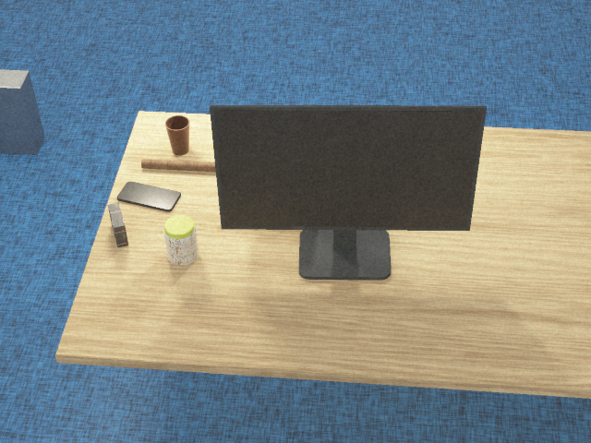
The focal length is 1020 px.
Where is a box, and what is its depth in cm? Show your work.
Pixel: (118, 224)
Edge pixels: (113, 204), (123, 245)
Apparent span = √((123 − 113)² + (245 − 204)²) = 42 px
Real span ≈ 10.6 cm
Depth = focal length × real span / apparent span = 1020 × 10.6 / 42 = 257.4 cm
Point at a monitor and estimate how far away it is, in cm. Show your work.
Pixel: (346, 176)
Edge pixels: (218, 192), (475, 192)
Apparent span = 475 − 218 = 257 px
Real span ≈ 58.5 cm
Depth = focal length × real span / apparent span = 1020 × 58.5 / 257 = 232.2 cm
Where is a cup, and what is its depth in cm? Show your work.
Pixel: (178, 134)
Edge pixels: (177, 115), (177, 154)
Apparent span = 154 − 115 = 39 px
Real span ≈ 10.4 cm
Depth = focal length × real span / apparent span = 1020 × 10.4 / 39 = 272.0 cm
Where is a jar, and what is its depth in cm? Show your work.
Pixel: (181, 240)
Edge pixels: (177, 215), (184, 264)
Apparent span = √((184 − 177)² + (264 − 215)²) = 49 px
Real span ≈ 12.0 cm
Depth = focal length × real span / apparent span = 1020 × 12.0 / 49 = 249.8 cm
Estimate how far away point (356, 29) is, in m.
4.584
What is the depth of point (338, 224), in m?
2.397
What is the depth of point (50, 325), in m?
3.351
